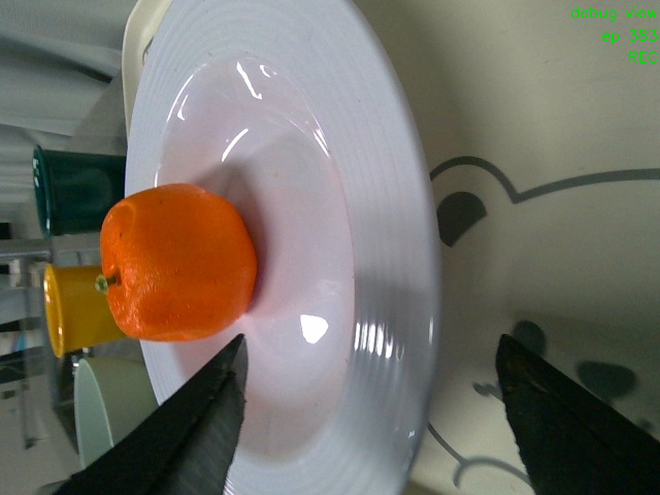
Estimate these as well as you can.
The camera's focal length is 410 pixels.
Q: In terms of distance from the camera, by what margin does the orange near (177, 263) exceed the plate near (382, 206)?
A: by 5.9 centimeters
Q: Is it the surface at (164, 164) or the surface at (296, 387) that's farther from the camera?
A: That would be the surface at (164, 164).
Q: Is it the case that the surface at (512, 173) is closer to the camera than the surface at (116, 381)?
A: Yes.
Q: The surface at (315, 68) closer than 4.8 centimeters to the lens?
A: No.
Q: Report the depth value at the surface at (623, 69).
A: It's 8.4 centimeters away.
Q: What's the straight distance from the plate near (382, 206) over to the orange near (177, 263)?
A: 9.5 centimeters or so.
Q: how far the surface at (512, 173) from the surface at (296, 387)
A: Looks like 11.5 centimeters.
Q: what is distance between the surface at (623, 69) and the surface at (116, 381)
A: Looks like 31.0 centimeters.
